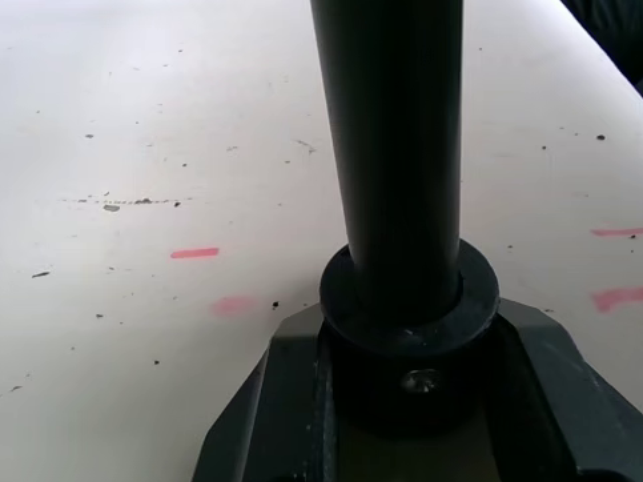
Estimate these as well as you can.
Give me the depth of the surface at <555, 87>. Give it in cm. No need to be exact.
17 cm.
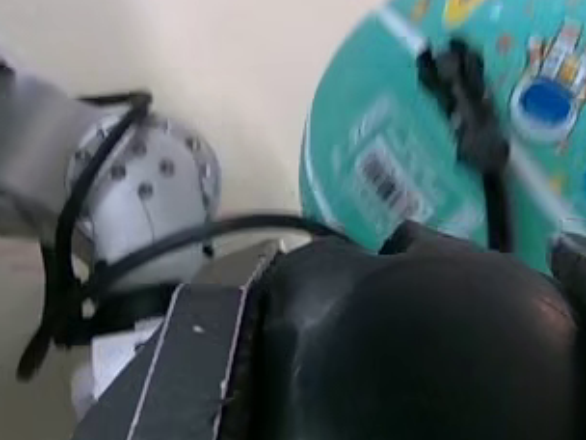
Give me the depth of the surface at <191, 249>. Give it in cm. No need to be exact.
26 cm.
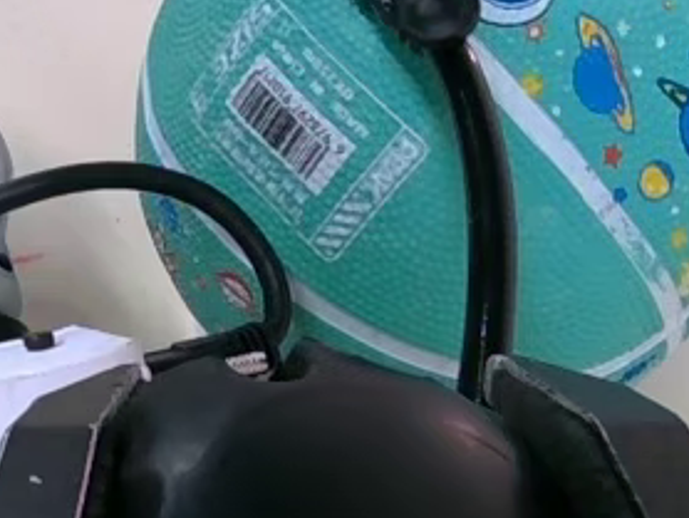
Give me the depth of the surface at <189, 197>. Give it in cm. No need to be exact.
22 cm.
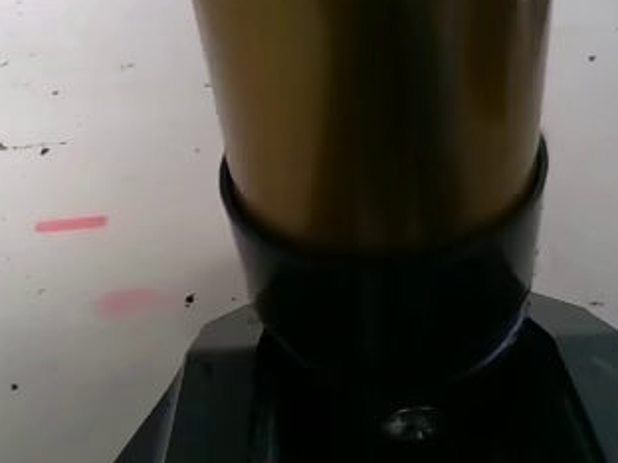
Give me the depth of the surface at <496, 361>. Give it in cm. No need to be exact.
7 cm.
